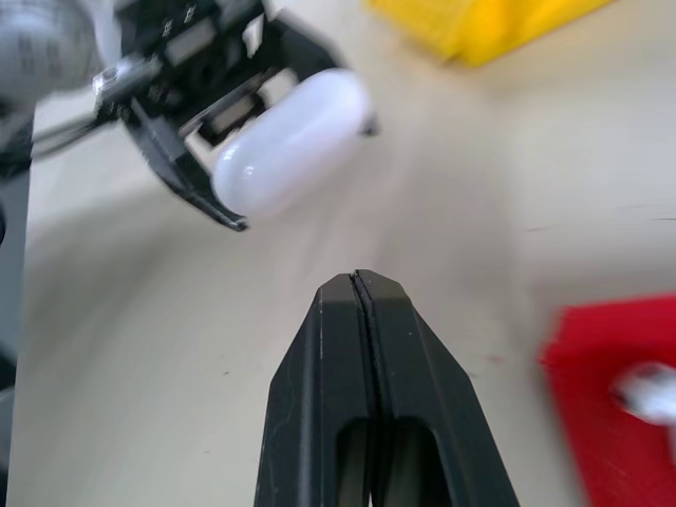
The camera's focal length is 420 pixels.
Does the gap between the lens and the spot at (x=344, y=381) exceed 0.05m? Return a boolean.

true

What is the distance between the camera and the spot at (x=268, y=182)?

0.12m

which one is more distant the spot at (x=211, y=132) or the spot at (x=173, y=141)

the spot at (x=211, y=132)

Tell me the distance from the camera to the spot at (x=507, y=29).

0.25m

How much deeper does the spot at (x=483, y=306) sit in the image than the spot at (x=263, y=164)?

0.05m

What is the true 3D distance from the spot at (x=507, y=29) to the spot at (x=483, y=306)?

0.19m

